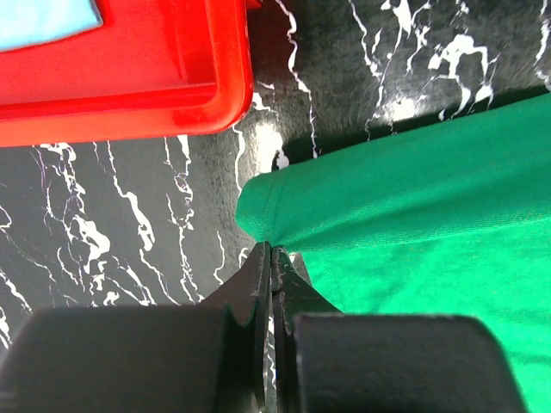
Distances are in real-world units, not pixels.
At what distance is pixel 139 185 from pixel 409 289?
21.9cm

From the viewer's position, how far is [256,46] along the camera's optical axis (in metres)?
0.208

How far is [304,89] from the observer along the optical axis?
21.2cm

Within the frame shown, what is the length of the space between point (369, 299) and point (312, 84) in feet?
0.520

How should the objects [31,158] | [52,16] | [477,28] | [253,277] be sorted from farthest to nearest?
[31,158]
[52,16]
[477,28]
[253,277]

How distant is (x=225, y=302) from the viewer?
8.3cm

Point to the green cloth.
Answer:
(413, 198)

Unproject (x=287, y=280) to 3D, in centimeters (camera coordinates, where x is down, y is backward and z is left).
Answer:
(2.1, -10.1, -0.3)

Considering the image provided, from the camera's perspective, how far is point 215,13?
0.435 feet

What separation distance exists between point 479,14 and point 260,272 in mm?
186

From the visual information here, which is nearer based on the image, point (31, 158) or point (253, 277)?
point (253, 277)

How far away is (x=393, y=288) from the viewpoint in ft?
0.799

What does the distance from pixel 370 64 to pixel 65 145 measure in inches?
9.21

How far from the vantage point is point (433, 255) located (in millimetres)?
227

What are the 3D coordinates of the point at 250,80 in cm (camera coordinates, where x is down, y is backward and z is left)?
(-5.6, -14.5, 1.1)

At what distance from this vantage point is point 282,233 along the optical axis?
0.511ft

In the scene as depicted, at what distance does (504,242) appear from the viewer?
0.215 metres

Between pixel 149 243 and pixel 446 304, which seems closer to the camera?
pixel 446 304
